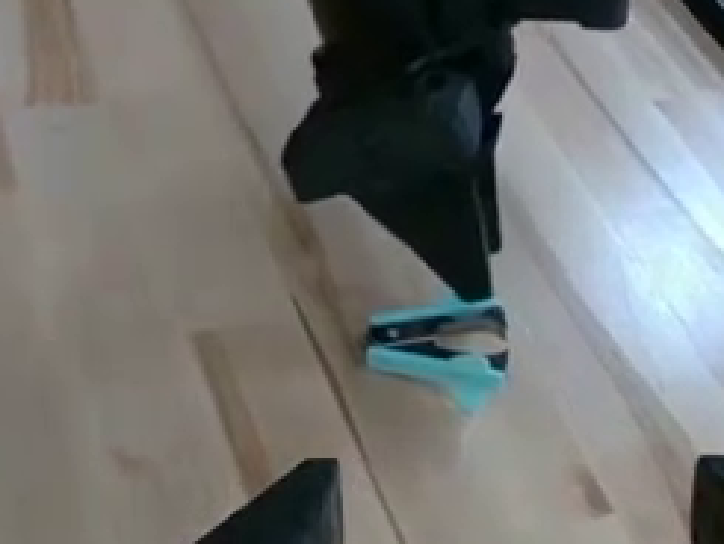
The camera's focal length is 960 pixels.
- the surface at column 554, row 90 distance from viewpoint (millimetres): 542
- distance the surface at column 690, row 161 to the surface at column 687, row 462 (millimetres): 212
- camera range to the surface at column 438, row 229 (millimetres): 349
- depth to the surface at column 687, row 462 (millimetres): 380
- depth difference (the surface at column 690, row 161 farther than the surface at column 657, row 442) (millimetres): 147
